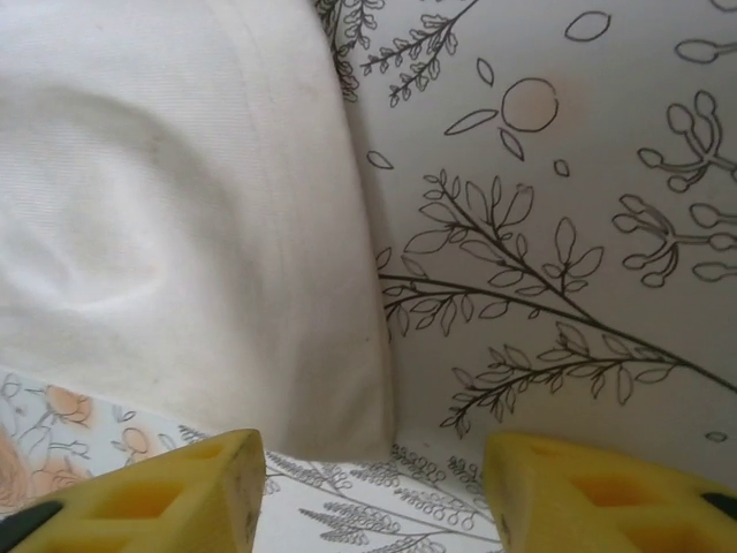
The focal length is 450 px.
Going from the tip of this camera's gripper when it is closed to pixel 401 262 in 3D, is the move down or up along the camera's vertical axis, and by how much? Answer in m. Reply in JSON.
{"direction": "up", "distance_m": 0.038}

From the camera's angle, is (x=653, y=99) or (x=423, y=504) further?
(x=423, y=504)

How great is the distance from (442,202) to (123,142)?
0.075 meters

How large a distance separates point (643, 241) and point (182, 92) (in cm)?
9.4

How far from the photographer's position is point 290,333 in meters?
0.100

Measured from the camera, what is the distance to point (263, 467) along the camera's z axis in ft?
0.297

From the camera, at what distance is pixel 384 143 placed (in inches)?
3.28

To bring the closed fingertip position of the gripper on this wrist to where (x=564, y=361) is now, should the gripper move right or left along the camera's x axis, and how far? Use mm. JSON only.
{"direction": "right", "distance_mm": 34}

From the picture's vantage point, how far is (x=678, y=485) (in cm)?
6.5

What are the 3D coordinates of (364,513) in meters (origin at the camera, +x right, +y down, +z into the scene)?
(-0.002, 0.055, 0.104)

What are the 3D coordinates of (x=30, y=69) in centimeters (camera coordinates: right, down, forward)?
(-8.3, -5.0, 10.8)

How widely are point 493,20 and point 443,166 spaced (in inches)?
0.96

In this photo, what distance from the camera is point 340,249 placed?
3.57 inches

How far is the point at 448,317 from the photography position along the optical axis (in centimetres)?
8.7

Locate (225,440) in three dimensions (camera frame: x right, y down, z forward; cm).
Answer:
(-2.7, 3.0, 8.3)

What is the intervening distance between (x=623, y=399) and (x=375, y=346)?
4.7 cm

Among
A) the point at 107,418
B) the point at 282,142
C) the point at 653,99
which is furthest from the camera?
the point at 107,418

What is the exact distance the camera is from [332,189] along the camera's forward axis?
88 mm

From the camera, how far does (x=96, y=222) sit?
0.363 feet

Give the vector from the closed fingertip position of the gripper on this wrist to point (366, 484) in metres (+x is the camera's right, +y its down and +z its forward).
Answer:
(-0.002, 0.012, 0.009)

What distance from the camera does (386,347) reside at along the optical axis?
93 millimetres

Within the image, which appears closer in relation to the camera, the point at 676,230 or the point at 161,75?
the point at 676,230

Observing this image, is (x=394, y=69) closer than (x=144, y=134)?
Yes

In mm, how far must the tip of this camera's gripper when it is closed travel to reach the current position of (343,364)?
18

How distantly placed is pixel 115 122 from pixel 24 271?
2.22 inches

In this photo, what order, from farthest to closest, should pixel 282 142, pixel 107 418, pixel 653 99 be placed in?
1. pixel 107 418
2. pixel 282 142
3. pixel 653 99

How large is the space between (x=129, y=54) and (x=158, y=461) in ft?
0.277
